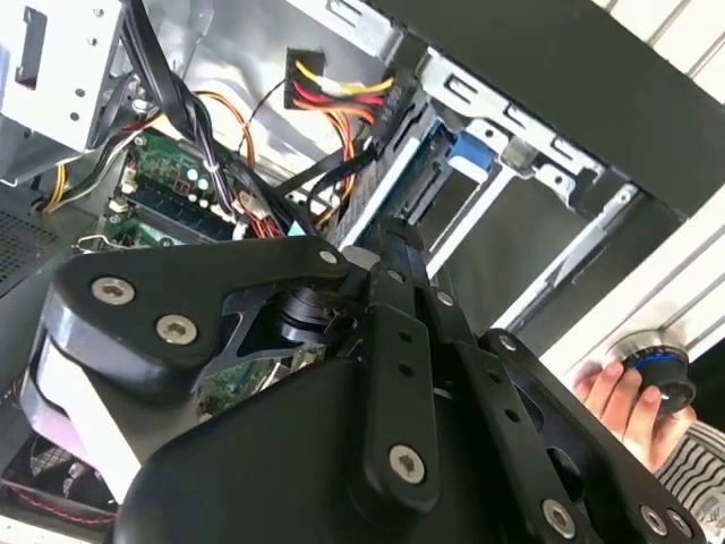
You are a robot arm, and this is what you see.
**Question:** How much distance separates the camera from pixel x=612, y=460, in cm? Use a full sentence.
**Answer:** Pixel x=612, y=460 lies at roughly 8.9 centimetres from the camera.

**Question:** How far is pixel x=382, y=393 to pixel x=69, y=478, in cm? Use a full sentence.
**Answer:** Measured point to point, pixel x=382, y=393 and pixel x=69, y=478 are 37.4 centimetres apart.

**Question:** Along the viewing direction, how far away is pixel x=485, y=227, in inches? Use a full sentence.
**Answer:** From the viewpoint of this photo, pixel x=485, y=227 is 12.5 inches away.

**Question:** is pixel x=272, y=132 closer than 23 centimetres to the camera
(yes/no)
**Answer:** No

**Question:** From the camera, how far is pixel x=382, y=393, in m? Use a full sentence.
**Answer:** Relative to the camera, pixel x=382, y=393 sits at a depth of 0.073 metres.

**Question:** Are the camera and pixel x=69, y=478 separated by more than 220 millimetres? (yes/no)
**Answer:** Yes

